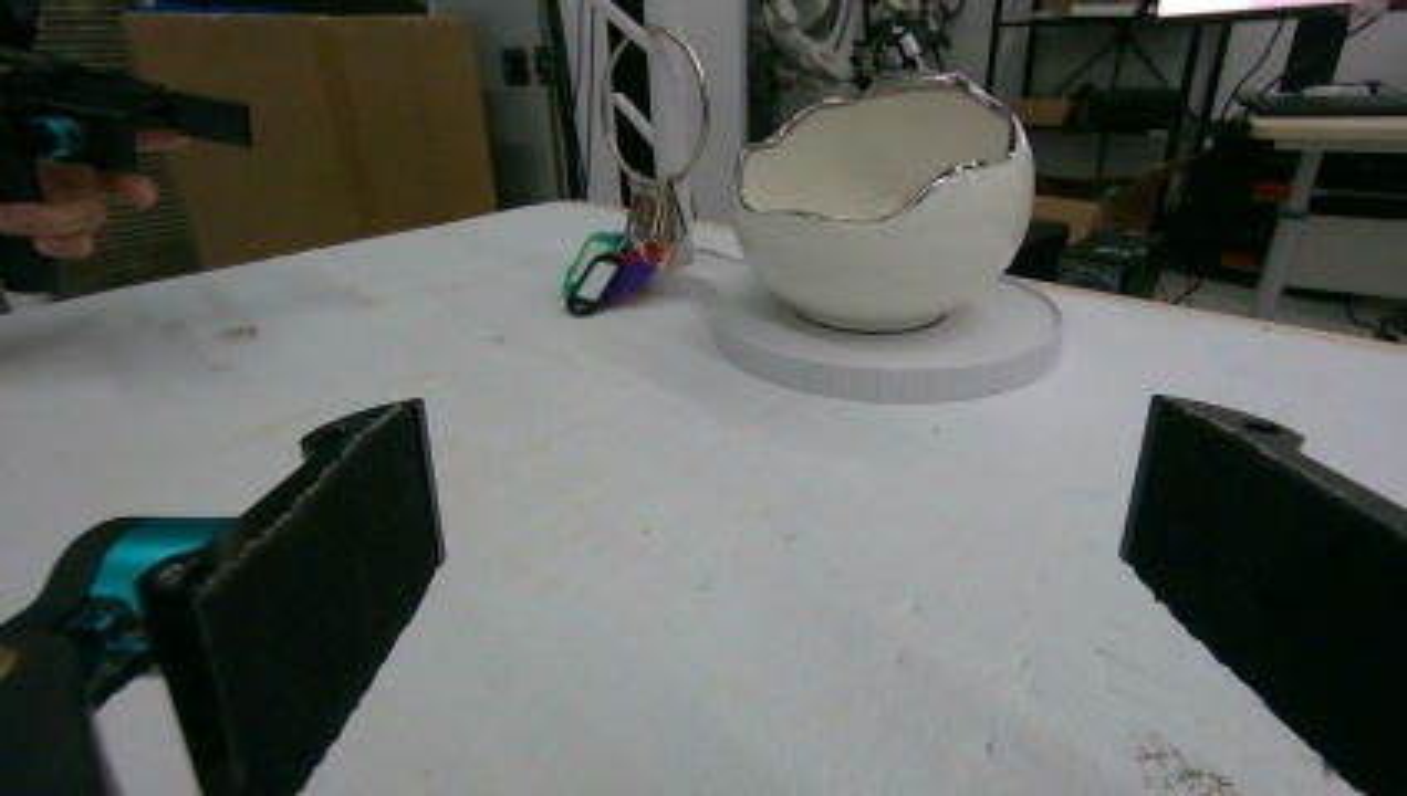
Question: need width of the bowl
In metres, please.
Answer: 0.122 meters or so.

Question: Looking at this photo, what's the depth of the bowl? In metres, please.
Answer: The depth is 0.372 meters.

